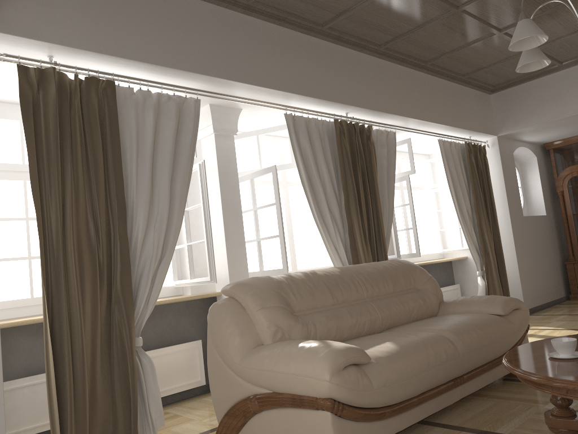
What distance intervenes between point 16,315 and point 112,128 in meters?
1.44

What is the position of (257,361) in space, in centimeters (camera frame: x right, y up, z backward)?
(-16, -72, -249)

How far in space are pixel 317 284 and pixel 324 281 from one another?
80 mm

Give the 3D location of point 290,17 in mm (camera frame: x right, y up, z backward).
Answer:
(11, 1575, -3952)

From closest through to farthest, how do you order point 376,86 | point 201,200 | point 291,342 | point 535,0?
point 291,342 < point 201,200 < point 535,0 < point 376,86

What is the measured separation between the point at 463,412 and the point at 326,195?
83.3 inches

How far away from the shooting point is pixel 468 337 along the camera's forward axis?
2.94m

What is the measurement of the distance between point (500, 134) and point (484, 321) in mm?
3989

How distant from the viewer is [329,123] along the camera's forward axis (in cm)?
453

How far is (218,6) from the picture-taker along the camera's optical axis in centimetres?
361

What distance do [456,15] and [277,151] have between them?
208 centimetres

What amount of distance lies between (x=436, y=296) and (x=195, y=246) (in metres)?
1.98

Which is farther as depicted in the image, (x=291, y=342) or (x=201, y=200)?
(x=201, y=200)

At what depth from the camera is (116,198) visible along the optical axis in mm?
2988

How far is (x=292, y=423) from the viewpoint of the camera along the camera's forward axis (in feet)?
7.57

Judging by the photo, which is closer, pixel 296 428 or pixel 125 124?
pixel 296 428

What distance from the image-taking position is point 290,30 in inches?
161

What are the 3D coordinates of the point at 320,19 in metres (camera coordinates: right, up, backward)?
(0.26, 1.61, -4.08)

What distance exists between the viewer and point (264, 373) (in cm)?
243

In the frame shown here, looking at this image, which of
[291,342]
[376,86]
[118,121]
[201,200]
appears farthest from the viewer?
[376,86]

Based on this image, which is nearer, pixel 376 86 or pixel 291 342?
pixel 291 342

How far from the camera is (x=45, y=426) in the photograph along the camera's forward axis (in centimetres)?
316

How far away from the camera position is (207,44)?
11.5ft
